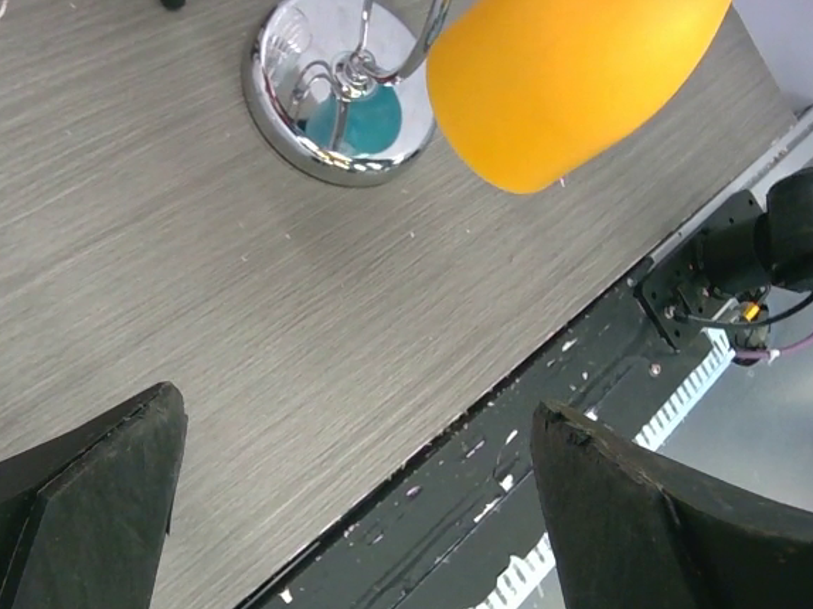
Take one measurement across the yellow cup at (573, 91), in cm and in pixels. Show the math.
True span ~ 9.1 cm
Edge pixels: (429, 91), (674, 91)
Apparent span = 674 - 429 = 245 px
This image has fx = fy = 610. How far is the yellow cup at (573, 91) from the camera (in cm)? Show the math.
Depth = focal length * true span / apparent span = 610 * 9.1 / 245 = 22.7 cm
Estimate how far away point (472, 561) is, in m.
0.43
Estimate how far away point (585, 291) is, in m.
0.52
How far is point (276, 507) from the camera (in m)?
0.38
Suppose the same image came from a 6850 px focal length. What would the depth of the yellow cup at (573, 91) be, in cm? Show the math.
Depth = focal length * true span / apparent span = 6850 * 9.1 / 245 = 254.4 cm
